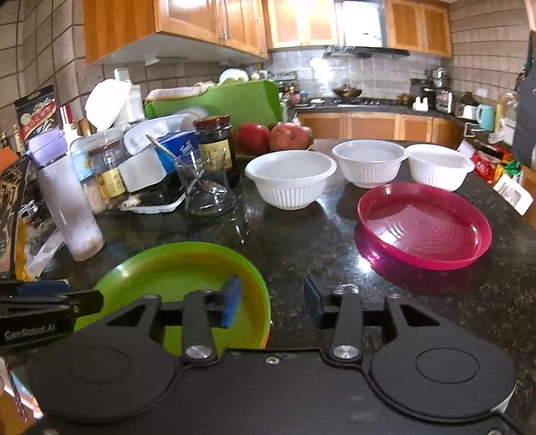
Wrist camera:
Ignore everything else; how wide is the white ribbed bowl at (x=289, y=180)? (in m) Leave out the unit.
0.094
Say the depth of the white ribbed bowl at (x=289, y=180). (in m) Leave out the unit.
0.297
